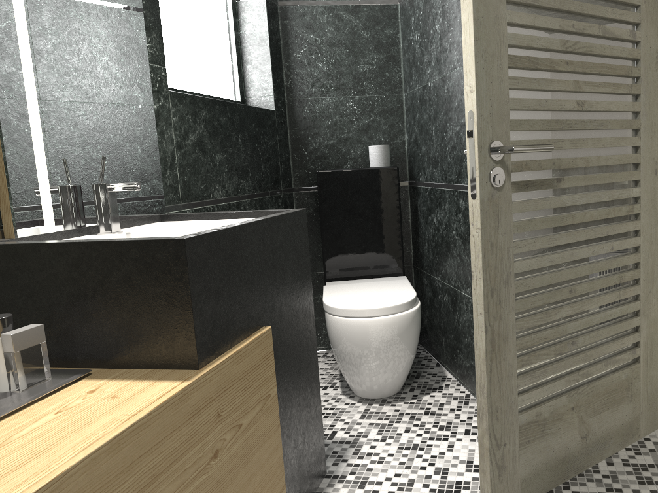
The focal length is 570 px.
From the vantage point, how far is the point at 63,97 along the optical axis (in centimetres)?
186

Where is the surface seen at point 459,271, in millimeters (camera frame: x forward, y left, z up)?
(2878, -668, -130)

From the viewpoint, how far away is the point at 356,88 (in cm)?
358

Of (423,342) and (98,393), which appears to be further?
(423,342)

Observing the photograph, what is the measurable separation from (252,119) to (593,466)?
235 cm

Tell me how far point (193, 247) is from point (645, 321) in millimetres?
1800

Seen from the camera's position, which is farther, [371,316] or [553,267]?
[371,316]

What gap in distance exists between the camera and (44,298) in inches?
61.2

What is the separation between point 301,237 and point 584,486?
137cm

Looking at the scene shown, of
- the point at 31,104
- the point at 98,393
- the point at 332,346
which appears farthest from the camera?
the point at 332,346

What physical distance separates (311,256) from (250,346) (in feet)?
6.86

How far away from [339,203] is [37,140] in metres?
1.89

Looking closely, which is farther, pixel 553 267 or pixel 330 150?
pixel 330 150

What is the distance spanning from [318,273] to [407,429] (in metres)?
1.41

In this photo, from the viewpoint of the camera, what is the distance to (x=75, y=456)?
1.07m

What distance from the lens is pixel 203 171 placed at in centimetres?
268

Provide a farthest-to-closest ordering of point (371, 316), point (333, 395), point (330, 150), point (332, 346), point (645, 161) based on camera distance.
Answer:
point (330, 150) > point (333, 395) > point (332, 346) > point (371, 316) > point (645, 161)

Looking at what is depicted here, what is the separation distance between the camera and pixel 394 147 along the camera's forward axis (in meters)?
3.63

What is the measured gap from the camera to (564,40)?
71.5 inches

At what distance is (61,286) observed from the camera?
1533mm

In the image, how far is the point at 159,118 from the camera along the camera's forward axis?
2.39 meters

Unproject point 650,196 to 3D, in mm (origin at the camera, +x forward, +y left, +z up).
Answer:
(2132, -1282, 201)

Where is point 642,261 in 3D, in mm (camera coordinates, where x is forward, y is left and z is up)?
(2142, -1253, -63)
